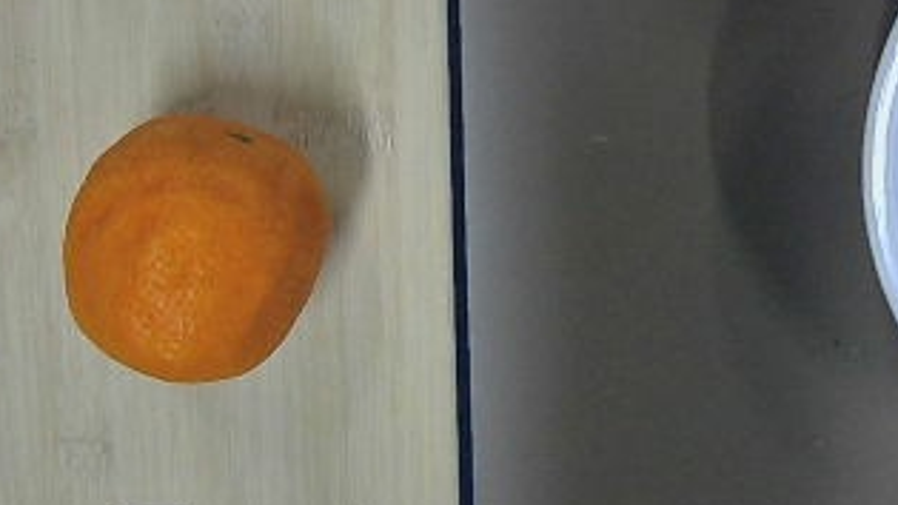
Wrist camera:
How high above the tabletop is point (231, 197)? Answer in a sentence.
Its height is 6.1 cm.

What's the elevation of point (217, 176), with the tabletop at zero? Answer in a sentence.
Its height is 5.8 cm.

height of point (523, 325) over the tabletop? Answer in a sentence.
It's 0.0 cm up.

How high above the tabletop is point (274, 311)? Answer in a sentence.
Its height is 6.2 cm.

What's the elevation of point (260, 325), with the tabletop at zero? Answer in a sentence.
It's 6.6 cm up.

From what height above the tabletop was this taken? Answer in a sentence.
It's 42.0 cm up.

